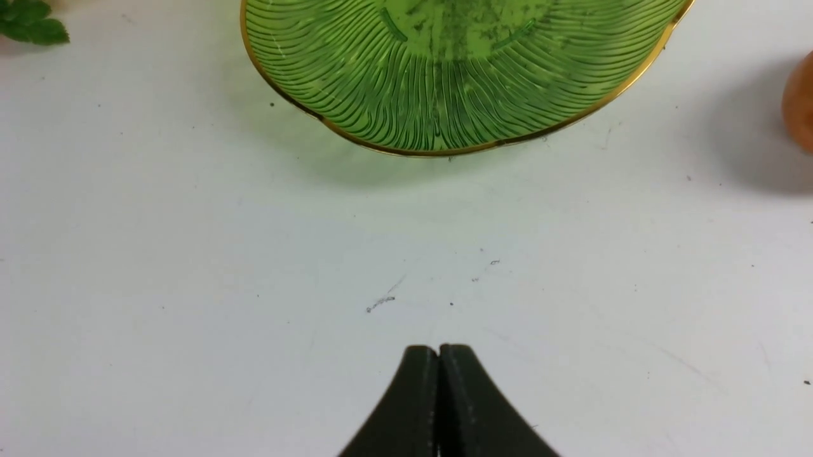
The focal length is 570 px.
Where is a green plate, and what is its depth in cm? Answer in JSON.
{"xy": [356, 95], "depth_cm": 32.5}
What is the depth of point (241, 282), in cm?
32.7
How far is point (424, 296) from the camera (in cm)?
30.3
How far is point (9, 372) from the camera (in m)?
0.346
